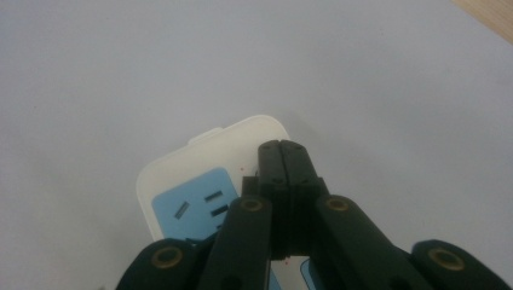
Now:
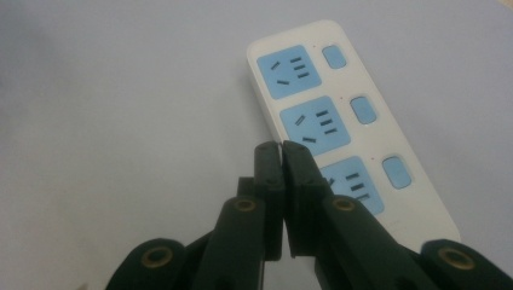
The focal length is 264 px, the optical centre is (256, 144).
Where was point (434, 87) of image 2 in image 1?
[419, 184]
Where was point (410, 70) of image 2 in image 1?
[387, 159]
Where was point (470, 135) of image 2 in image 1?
hidden
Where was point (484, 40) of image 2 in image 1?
[482, 103]
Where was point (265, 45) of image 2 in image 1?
[165, 171]
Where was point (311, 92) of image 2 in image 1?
hidden
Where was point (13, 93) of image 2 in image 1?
out of view
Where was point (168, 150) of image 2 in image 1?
out of view
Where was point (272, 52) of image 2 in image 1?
[177, 184]
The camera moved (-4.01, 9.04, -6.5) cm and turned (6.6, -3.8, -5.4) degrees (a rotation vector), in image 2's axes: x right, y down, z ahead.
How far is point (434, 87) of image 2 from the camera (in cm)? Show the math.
In image 1: (419, 184)
Lens distortion: small
Without the rotation = (419, 184) rotated by (-6.6, 3.8, 5.4) degrees = (443, 236)
Shift in y = 236 − 87 = 149 px
Pixels from centre = 236 − 144 = 92 px
Depth = (focal length × move down − pixels from centre × move ahead) / shift = (264 × 9.04 − 92 × (-6.5)) / 149 = (2386.56 − (-598)) / 149 = 2984.56 / 149 = 20.0 cm
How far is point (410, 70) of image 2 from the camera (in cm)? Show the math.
In image 1: (387, 159)
Lens distortion: small
Without the rotation = (387, 159) rotated by (-6.6, 3.8, 5.4) degrees = (408, 205)
Shift in y = 205 − 70 = 135 px
Pixels from centre = 205 − 144 = 61 px
Depth = (focal length × move down − pixels from centre × move ahead) / shift = (264 × 9.04 − 61 × (-6.5)) / 135 = (2386.56 − (-396.5)) / 135 = 2783.06 / 135 = 20.6 cm
